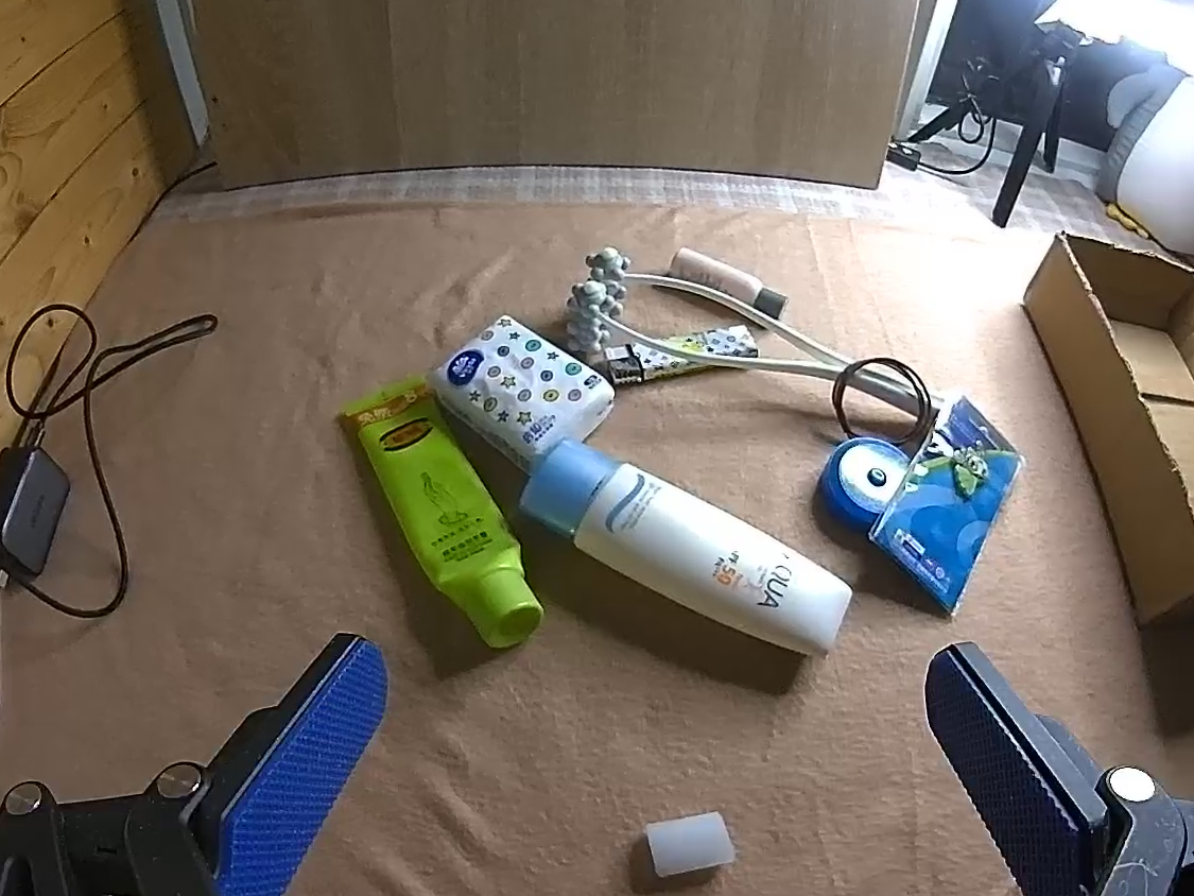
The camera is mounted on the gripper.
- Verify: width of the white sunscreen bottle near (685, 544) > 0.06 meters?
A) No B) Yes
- A) No
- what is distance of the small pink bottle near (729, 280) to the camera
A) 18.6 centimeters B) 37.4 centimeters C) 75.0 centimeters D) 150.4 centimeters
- B) 37.4 centimeters
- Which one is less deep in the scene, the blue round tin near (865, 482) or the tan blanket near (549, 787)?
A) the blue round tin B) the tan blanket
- B) the tan blanket
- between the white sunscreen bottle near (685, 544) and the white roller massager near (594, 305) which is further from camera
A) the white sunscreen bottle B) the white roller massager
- B) the white roller massager
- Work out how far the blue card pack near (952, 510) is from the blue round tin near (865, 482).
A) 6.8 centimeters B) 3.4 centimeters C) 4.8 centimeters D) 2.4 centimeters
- C) 4.8 centimeters
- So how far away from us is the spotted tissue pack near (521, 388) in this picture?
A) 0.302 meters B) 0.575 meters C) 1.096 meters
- A) 0.302 meters
